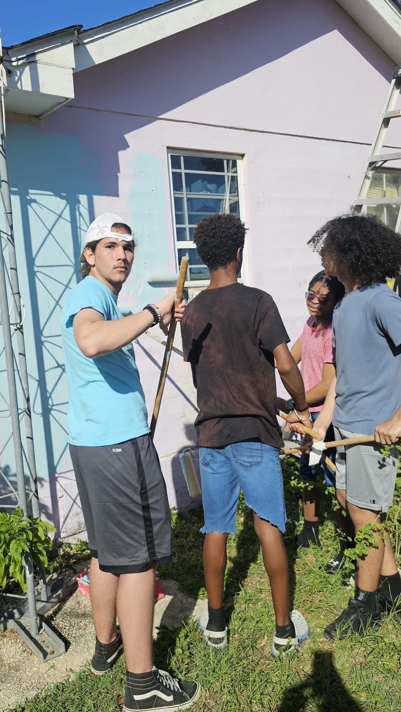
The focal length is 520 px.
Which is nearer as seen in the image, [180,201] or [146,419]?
[146,419]

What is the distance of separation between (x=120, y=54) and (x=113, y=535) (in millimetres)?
3429

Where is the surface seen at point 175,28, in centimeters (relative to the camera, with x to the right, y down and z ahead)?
(-20, -263, 414)

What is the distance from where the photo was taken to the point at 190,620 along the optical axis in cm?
314

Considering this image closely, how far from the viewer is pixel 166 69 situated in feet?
14.6

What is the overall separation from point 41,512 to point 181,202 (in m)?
2.92

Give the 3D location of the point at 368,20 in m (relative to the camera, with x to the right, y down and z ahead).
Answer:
(1.88, -3.77, 5.80)

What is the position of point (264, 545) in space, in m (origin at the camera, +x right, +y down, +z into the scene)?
(0.33, 0.98, 2.67)

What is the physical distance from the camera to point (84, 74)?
3986mm

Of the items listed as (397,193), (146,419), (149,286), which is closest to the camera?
(146,419)

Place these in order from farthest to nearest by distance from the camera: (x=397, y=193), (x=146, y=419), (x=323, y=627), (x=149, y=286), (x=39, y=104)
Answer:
1. (x=397, y=193)
2. (x=149, y=286)
3. (x=39, y=104)
4. (x=323, y=627)
5. (x=146, y=419)

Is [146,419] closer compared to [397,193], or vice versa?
[146,419]

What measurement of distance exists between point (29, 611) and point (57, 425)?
134 centimetres

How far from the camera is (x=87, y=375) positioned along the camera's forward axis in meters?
2.34

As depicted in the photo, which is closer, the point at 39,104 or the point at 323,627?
the point at 323,627

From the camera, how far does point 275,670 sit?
268 centimetres

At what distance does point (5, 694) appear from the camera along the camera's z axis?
2.71 metres

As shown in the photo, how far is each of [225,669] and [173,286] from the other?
9.63 ft

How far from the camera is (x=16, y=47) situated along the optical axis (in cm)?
322

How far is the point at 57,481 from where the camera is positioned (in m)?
4.00

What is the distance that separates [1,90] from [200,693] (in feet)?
11.7

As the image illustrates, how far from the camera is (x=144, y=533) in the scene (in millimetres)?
2346

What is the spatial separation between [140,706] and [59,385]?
2291 millimetres
